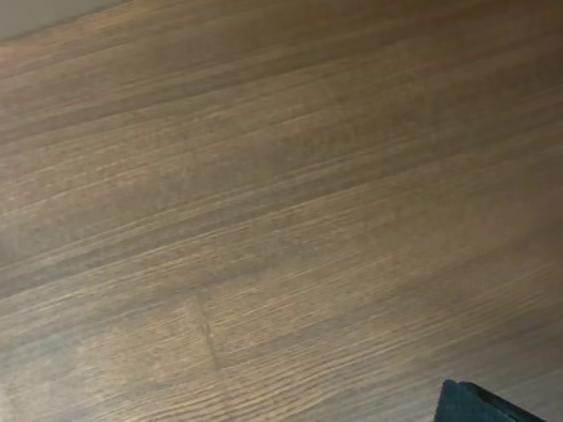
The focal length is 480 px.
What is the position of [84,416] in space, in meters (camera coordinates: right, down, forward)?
(-0.134, 0.140, 0.303)

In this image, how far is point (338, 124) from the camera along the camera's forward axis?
40.7cm

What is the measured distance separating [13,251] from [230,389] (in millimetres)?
194

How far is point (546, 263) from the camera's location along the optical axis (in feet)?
1.237

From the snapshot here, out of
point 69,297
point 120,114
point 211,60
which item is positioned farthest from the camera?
point 211,60

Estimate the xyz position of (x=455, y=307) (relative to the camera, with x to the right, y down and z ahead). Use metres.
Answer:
(0.124, 0.070, 0.358)

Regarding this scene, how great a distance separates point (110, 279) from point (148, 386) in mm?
83

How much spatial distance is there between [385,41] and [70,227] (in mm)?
317

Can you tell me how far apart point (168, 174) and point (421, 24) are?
0.270 m

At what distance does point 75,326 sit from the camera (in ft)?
1.064

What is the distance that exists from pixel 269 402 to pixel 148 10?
14.08 inches

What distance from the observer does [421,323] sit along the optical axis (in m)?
0.351

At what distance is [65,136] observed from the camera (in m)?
0.380

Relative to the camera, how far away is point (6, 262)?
33.6cm

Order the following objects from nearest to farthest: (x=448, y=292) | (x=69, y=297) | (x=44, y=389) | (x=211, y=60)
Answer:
(x=44, y=389) < (x=69, y=297) < (x=448, y=292) < (x=211, y=60)

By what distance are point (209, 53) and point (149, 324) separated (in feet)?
0.798

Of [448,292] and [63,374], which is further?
[448,292]

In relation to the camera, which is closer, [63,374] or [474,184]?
[63,374]

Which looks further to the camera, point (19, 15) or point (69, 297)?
point (19, 15)

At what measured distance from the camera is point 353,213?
1.240ft

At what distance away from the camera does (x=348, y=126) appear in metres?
0.407

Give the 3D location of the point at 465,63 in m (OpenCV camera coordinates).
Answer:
(0.159, -0.129, 0.441)

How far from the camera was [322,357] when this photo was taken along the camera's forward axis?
13.18 inches
